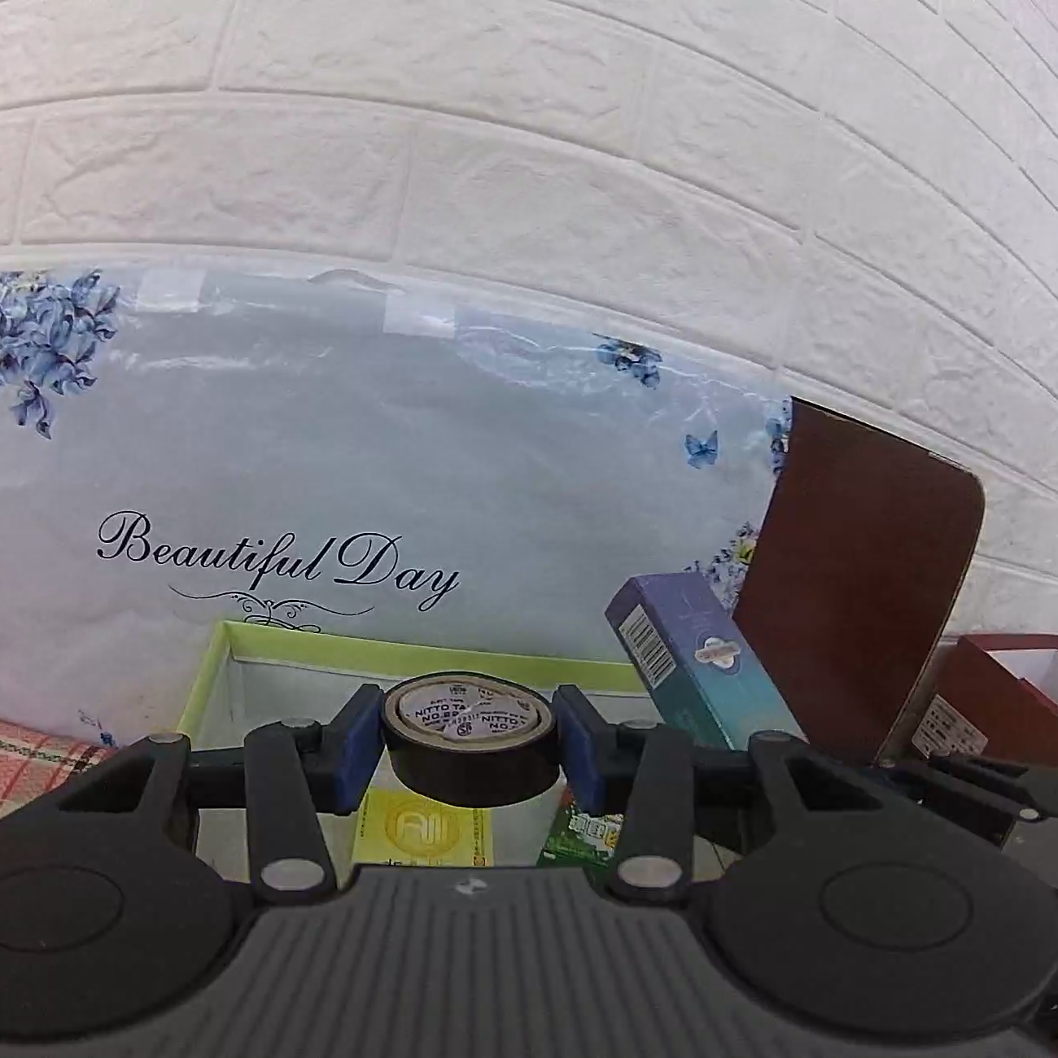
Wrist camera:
Q: I'm wondering whether the black tape roll is less wide than 0.025 meters.
A: nope
Q: From the camera, how far is the black tape roll, in metres? Leave out the unit.
A: 0.125
